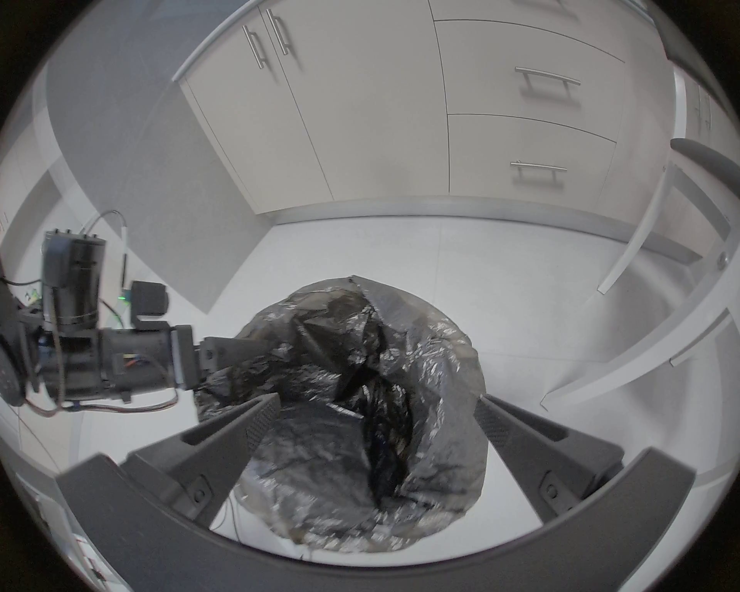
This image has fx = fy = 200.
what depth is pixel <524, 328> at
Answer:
Roughly 36.3 cm
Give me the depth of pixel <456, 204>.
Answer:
Roughly 57.6 cm
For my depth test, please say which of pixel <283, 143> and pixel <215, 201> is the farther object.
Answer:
Pixel <215, 201>
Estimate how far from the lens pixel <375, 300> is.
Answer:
Roughly 18.6 cm
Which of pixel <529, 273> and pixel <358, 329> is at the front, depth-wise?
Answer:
Pixel <358, 329>
